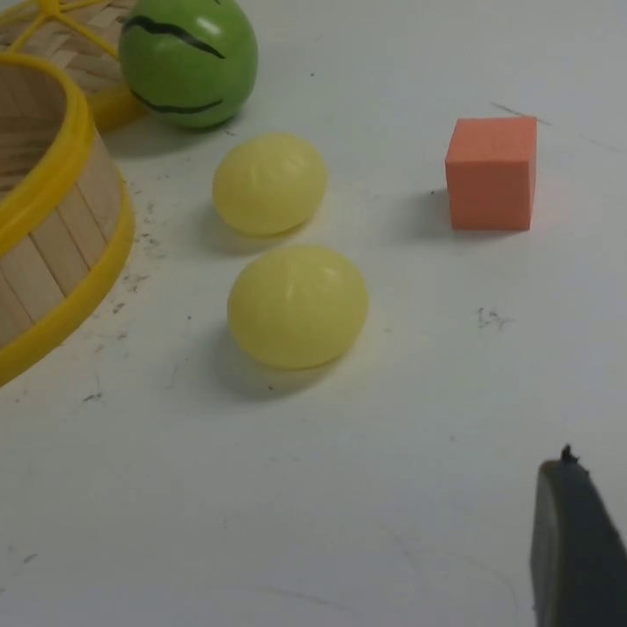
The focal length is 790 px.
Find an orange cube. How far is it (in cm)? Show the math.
Location: (492, 149)
Opposite edges: (491, 118), (491, 230)
Span in the image = 230 − 118 = 112 px
Physical span ≈ 4.7 cm
Distance from the camera = focal length × physical span / span in the image = 790 × 4.7 / 112 = 33.2 cm
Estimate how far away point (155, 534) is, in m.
0.264
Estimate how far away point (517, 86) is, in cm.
42.0
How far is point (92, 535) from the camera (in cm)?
26.9
